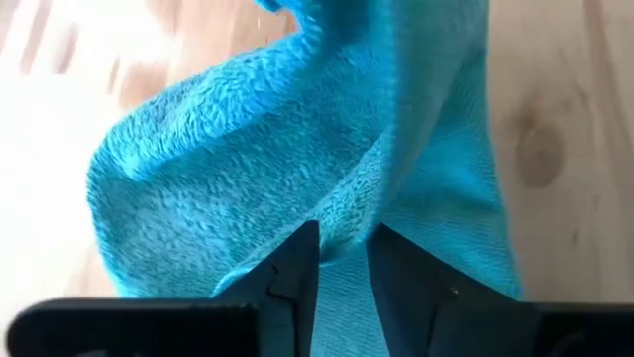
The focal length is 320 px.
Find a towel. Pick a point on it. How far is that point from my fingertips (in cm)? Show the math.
Where the fingertips would meet: pixel (349, 238), depth: about 11.0 cm
Towel: pixel (349, 230), depth: about 10.6 cm
Forward = object depth - fingertip depth = 10.6 - 11.0 = -0.4 cm
Right of the fingertips: about 0.0 cm
Down from the fingertips: about -0.3 cm
Straight-line distance = sqrt(forward^2 + right^2 + down^2) = sqrt((-0.4)^2 + 0.0^2 + (-0.3)^2) = 0.5 cm
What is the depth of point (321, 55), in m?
0.13
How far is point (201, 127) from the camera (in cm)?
13.5
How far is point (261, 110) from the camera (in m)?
0.14
